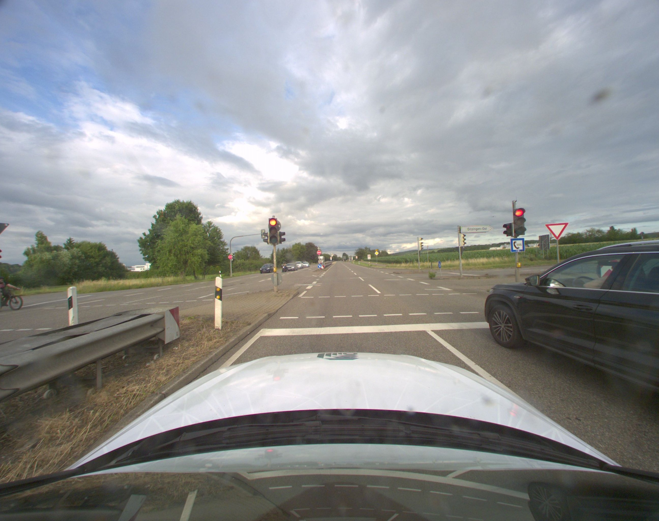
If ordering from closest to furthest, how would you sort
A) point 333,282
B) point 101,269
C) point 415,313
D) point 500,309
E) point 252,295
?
point 500,309
point 415,313
point 252,295
point 333,282
point 101,269

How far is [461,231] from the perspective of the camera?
18289 mm

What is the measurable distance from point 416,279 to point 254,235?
25.7 meters

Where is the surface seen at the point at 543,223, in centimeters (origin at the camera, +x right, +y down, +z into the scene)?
(913, -153, 1074)

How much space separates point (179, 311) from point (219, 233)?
39.6m

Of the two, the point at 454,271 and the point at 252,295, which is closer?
the point at 252,295

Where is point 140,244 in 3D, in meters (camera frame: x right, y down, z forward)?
(-27.53, -2.06, 35.15)

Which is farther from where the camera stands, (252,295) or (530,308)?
(252,295)

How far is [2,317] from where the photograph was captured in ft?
33.1

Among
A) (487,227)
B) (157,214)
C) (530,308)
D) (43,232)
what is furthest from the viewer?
(43,232)

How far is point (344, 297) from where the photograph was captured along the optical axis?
10185mm

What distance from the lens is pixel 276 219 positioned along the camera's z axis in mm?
11152

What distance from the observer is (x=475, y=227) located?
1821 cm

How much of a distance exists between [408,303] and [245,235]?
32043 mm

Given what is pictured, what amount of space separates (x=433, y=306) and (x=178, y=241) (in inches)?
1322

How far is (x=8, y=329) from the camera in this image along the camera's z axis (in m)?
7.27

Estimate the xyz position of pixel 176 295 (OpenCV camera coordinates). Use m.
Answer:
(-9.20, 2.09, 14.36)

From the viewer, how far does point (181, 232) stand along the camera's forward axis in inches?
1264

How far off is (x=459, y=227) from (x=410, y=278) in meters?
5.11

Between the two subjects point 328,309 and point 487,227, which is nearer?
point 328,309

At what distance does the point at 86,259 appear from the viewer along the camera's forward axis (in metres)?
76.4

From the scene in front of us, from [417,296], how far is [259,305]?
20.4ft

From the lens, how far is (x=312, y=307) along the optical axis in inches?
321
